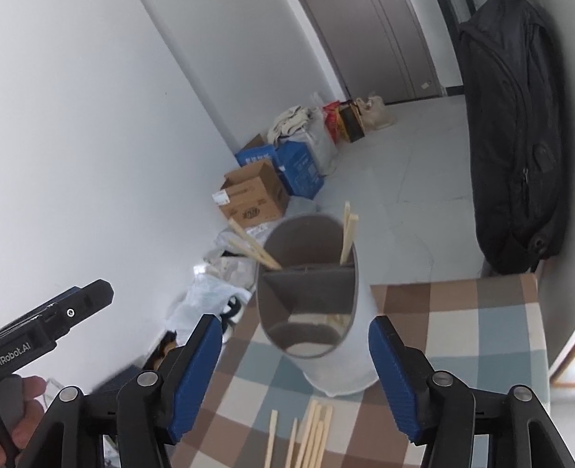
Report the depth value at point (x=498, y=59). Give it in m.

roughly 0.224 metres

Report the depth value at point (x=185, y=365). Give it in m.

roughly 0.081 metres

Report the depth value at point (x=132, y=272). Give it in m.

roughly 1.017 metres

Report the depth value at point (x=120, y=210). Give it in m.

roughly 0.982 metres

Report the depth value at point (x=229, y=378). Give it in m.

roughly 0.379 metres

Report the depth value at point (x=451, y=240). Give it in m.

roughly 0.897 metres

